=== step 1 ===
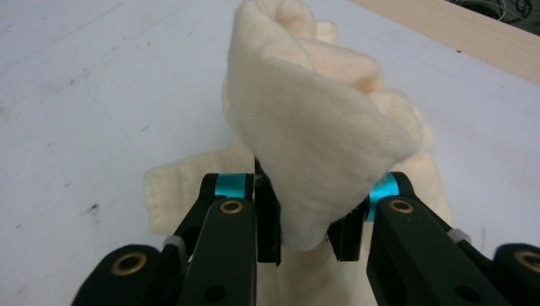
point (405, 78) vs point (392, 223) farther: Point (405, 78)
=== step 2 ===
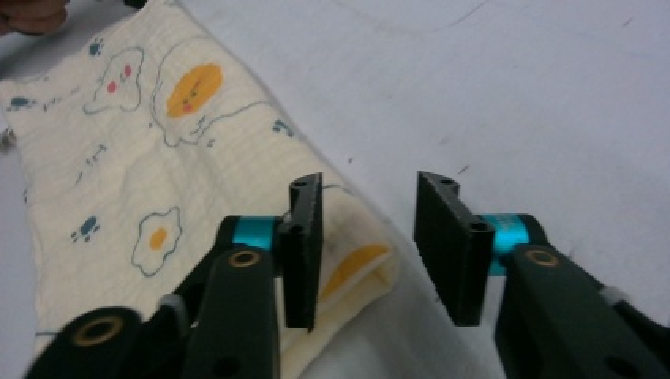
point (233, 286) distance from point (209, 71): 15.6 centimetres
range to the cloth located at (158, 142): 18.4 centimetres
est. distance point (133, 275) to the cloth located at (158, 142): 7.2 centimetres
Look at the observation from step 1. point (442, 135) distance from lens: 16.4 centimetres
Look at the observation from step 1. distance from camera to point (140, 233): 14.9 centimetres
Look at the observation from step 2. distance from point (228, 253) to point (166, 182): 11.7 centimetres
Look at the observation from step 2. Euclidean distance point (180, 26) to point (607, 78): 23.1 centimetres
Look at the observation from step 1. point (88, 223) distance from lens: 15.5 centimetres
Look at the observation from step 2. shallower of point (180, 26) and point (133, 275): Point (133, 275)
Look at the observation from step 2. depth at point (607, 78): 12.3 centimetres
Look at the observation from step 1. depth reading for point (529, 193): 14.4 centimetres
